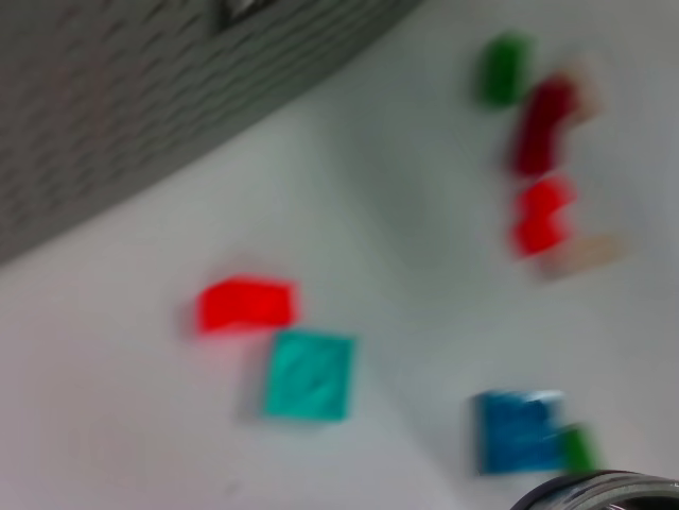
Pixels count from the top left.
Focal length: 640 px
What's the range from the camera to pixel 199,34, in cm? 16.9 centimetres, roughly.
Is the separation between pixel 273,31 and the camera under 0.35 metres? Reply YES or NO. YES.
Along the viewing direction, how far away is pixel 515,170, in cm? I'd say 31.2 centimetres.
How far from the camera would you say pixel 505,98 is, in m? The depth is 0.310 metres.
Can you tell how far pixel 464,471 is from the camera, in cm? 26.5 centimetres from the camera.
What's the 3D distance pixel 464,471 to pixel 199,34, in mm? That's roughly 195 millimetres.
